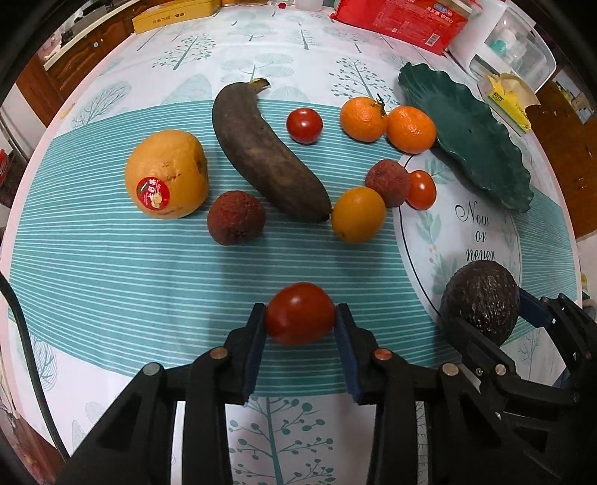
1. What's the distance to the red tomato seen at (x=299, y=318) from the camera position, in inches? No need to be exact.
around 4 in
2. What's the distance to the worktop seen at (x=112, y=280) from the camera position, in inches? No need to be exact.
around 5 in
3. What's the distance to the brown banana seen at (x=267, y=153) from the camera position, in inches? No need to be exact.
around 5 in
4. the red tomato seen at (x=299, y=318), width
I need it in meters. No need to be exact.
around 0.03 m
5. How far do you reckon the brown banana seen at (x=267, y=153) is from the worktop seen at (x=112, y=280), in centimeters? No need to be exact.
around 13 cm
